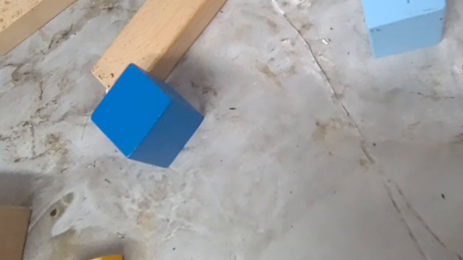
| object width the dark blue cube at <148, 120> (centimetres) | 3.9 |
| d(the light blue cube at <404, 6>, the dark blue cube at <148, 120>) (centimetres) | 11.1 |
